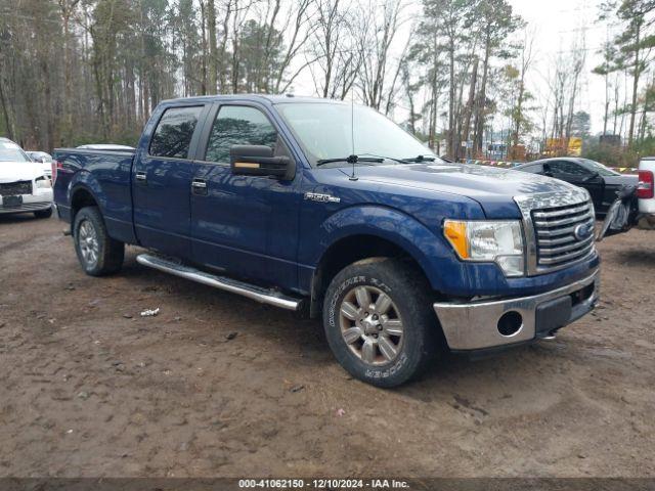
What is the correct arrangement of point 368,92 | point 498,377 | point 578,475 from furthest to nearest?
point 368,92, point 498,377, point 578,475

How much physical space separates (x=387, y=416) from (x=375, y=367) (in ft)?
1.27

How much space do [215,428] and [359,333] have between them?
110 cm

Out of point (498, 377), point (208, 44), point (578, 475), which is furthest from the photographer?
point (208, 44)

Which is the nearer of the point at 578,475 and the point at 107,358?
the point at 578,475

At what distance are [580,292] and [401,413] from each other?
145 cm

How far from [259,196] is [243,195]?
0.19m

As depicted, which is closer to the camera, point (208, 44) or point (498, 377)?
point (498, 377)

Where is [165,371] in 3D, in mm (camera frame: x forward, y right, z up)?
(3738, -1135, -884)

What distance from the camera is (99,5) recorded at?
2841cm

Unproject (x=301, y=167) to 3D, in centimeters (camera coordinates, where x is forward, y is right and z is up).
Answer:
(384, -19, 56)

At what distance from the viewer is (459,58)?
3753cm

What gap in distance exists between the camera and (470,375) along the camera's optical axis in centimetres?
373

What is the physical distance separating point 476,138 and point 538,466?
129 feet

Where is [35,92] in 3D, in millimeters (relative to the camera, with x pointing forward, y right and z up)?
(41469, -22671, 11872)

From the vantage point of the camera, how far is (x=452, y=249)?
3.04 metres

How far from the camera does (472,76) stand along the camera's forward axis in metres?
36.6

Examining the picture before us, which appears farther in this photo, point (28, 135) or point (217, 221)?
point (28, 135)

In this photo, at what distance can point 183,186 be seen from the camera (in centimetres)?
471

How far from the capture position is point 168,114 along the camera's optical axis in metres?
5.26

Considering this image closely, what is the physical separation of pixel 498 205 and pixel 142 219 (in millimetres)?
3596

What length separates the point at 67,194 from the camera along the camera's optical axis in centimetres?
641

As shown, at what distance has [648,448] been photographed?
113 inches
